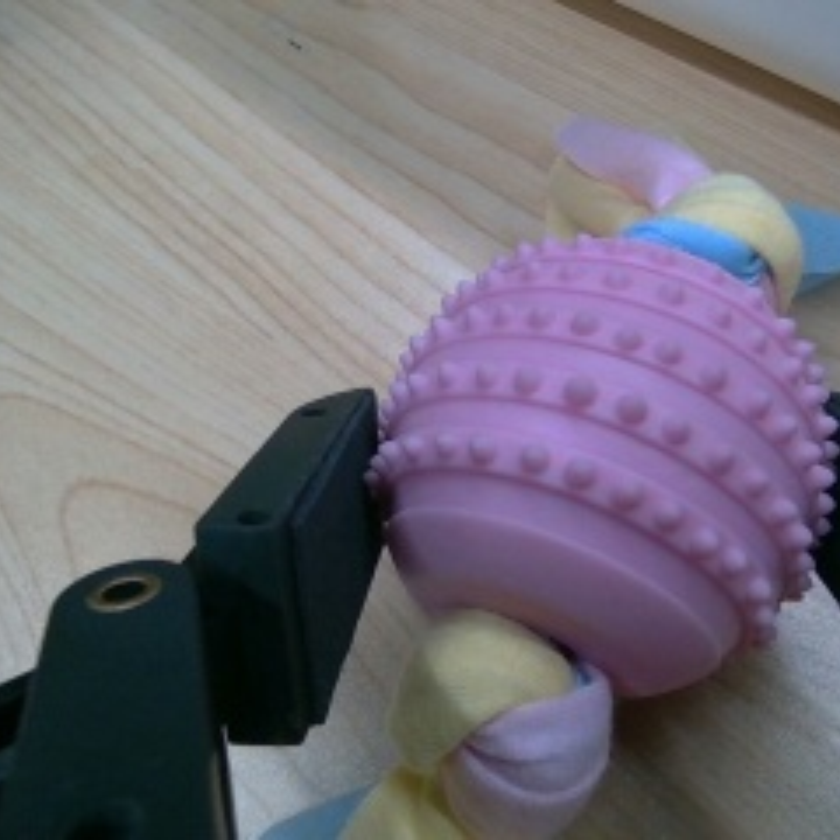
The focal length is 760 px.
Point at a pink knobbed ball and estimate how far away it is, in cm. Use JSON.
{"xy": [600, 467], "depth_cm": 7.1}
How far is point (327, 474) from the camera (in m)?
0.080
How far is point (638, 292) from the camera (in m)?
0.078
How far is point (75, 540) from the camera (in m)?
0.128
